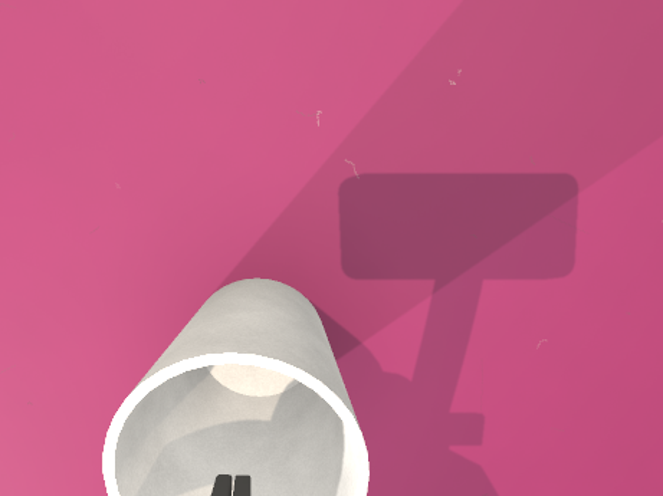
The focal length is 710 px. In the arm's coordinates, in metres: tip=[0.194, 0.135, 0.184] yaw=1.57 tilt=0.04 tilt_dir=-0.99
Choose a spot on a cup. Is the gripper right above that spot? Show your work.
Cup: at (240, 414)
Where the gripper would land: (265, 295)
Error right in the picture ~ -0.008 m
Error up in the picture ~ -0.043 m
Picture right, in the arm's axes = (cos(yaw), sin(yaw)) = (cos(1.57), sin(1.57)) = (0.001, 1.000)
Picture up, in the arm's axes = (-sin(yaw), cos(yaw)) = (-1.000, 0.001)
Move = error right * picture right + error up * picture up = -0.008 * (0.001, 1.000) + (-0.043) * (-1.000, 0.001) = (0.043, -0.008) m
Target = tip + move = (0.194, 0.135) + (0.043, -0.008) = (0.237, 0.127) m
Distance to move = sqrt(0.043**2 + (-0.008)**2) = 0.044 m
Lined up (within 0.02 m)? 0.044 >= 0.02, so no
